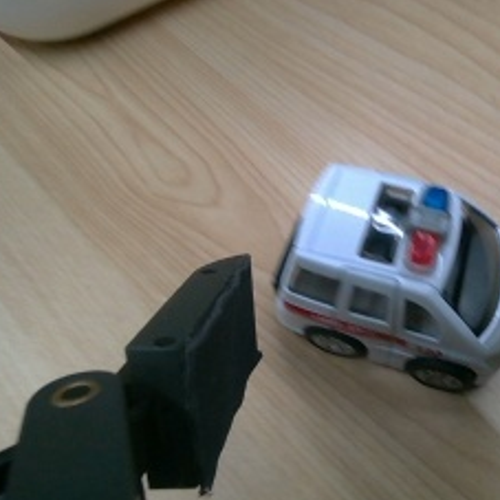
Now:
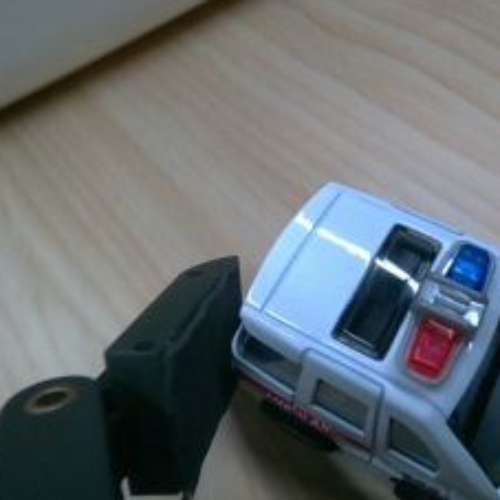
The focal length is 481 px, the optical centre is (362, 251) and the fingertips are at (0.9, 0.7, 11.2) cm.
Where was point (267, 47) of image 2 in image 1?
out of view
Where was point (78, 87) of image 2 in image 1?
[150, 18]
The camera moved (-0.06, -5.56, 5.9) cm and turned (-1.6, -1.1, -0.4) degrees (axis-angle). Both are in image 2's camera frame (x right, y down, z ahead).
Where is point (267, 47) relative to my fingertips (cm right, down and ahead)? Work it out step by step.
Same point in image 1: out of view, so can't triangulate
Depth by eye ≈ 15.0 cm
Right of the camera = (x - centre x) · depth / focal length = (267 - 362) · 15.0 / 481 = -3.0 cm
Down from the camera = (y - centre y) · depth / focal length = (47 - 251) · 15.0 / 481 = -6.4 cm
From the fingertips = (right, down, depth) - fingertips = (-3.0, -6.4, 15.0) - (0.9, 0.7, 11.2) = (-3.9, -7.1, 3.8) cm
Between the fingers? no
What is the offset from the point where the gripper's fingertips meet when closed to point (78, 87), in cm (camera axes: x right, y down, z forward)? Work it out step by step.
Same point in image 1: (150, 18)
Lens distortion: small
Corrected for the turn = (150, 18) rotated by (1.6, 1.1, 0.4) degrees = (160, 2)
Parallax in y = 2 - 87 = -85 px
Pixels from centre = 2 - 251 = -249 px
Depth = (focal length · move down - pixels from centre · move ahead) / parallax = (481 · (-5.56) - (-249) · 5.9) / (-85) = (-2674.36 - (-1469.1)) / (-85) = -1205.26 / (-85) = 14.2 cm
Right of the camera = (x - centre x) · depth / focal length = (78 - 362) · 14.2 / 481 = -8.4 cm
Down from the camera = (y - centre y) · depth / focal length = (87 - 251) · 14.2 / 481 = -4.8 cm
From the fingertips = (right, down, depth) - fingertips = (-8.4, -4.8, 14.2) - (0.9, 0.7, 11.2) = (-9.3, -5.5, 3.0) cm
Between the fingers? no
